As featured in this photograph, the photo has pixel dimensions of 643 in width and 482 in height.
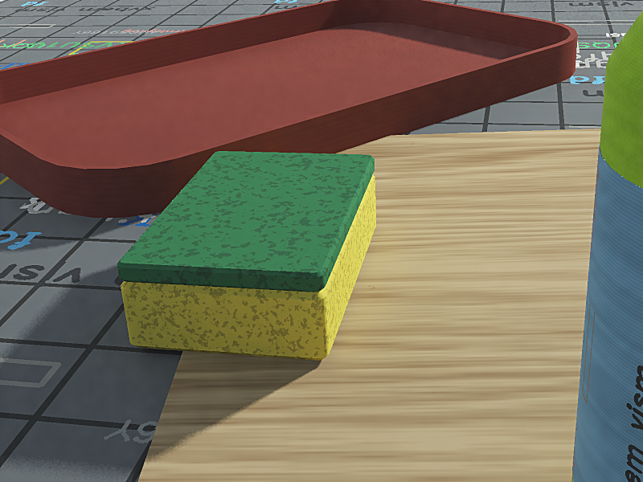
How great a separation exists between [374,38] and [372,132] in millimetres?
194

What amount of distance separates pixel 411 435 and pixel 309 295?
0.048 m

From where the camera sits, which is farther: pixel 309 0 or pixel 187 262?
pixel 309 0

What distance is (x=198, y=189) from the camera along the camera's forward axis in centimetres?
30.5

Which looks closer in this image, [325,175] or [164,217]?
[164,217]

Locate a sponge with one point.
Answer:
(253, 256)

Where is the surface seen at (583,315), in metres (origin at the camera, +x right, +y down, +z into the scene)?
(0.078, 0.022, 0.276)

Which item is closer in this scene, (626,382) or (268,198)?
(626,382)

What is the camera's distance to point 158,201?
36.4 centimetres

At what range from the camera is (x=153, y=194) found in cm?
36.2

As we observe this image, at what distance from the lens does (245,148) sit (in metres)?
0.380

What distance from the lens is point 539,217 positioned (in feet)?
1.115

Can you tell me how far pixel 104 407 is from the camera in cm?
24.8

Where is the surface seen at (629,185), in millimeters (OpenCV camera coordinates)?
(49, -9, 146)

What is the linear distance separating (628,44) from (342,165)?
0.176m

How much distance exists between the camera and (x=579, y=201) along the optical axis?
0.351 meters

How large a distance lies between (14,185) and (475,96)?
223 mm

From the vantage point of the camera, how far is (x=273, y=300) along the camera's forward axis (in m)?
0.253
